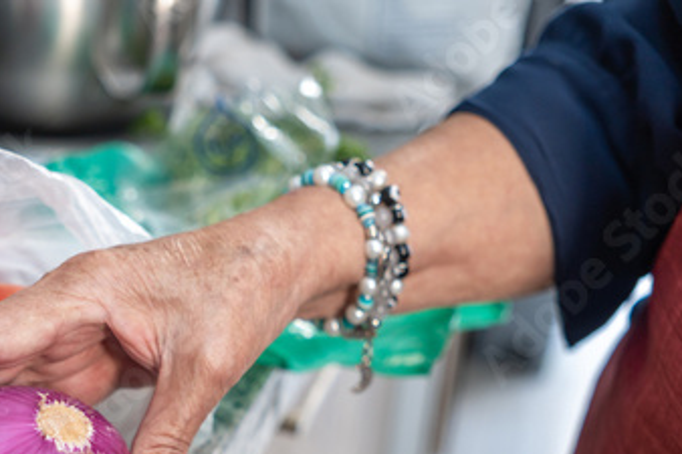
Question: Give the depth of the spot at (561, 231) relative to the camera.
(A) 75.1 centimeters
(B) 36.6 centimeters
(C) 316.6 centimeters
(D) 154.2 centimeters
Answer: (A) 75.1 centimeters

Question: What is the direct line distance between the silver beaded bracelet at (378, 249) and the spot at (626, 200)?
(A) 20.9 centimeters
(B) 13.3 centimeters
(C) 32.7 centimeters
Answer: (B) 13.3 centimeters

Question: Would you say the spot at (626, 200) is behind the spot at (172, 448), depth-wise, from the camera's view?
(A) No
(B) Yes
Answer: (B) Yes

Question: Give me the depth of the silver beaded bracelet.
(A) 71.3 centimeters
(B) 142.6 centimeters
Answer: (A) 71.3 centimeters

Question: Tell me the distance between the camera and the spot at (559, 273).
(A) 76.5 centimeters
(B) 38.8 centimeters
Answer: (A) 76.5 centimeters

